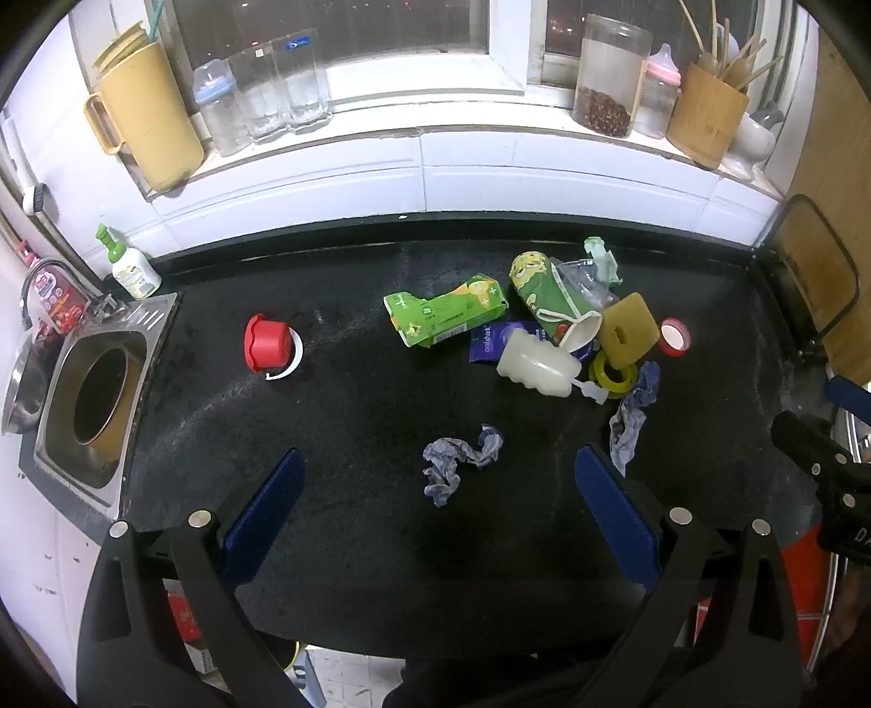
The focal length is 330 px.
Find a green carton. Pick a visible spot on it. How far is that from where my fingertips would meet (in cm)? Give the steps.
Where the fingertips would meet: pixel (435, 440), depth ≈ 13.1 cm
Green carton: pixel (424, 323), depth ≈ 34.4 cm
Forward = object depth − fingertip depth = 34.4 − 13.1 = 21.3 cm
Right of the fingertips ≈ -1.2 cm
Down from the fingertips ≈ -6.6 cm
Straight-line distance = √(forward² + right² + down²) = √(21.3² + (-1.2)² + (-6.6)²) = 22.3 cm
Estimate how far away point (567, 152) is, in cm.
33.8
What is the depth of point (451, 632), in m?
0.230
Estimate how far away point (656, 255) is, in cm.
44.1
